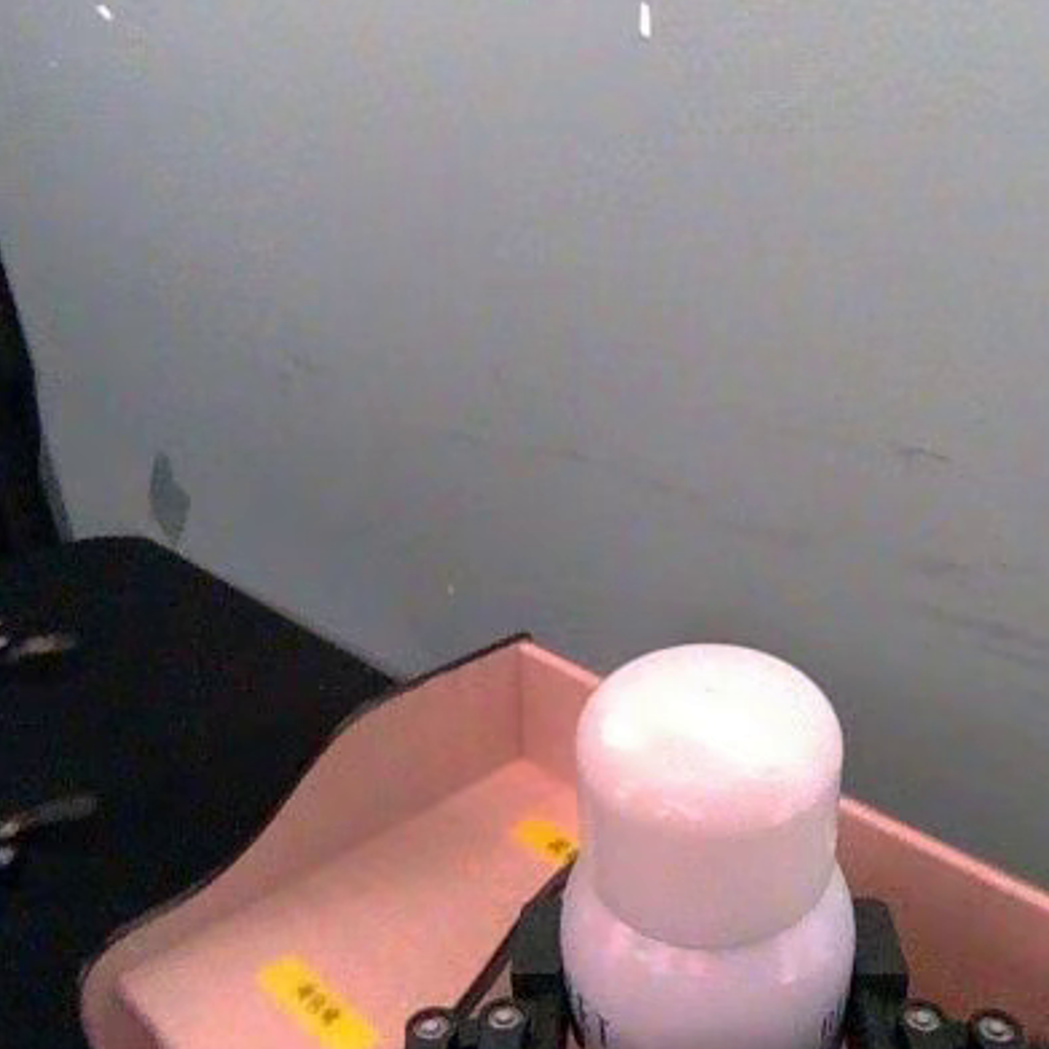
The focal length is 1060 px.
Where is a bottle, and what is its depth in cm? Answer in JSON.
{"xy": [706, 908], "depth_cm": 12.4}
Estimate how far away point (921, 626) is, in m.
0.407
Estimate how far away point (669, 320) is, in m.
0.440
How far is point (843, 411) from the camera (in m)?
0.399
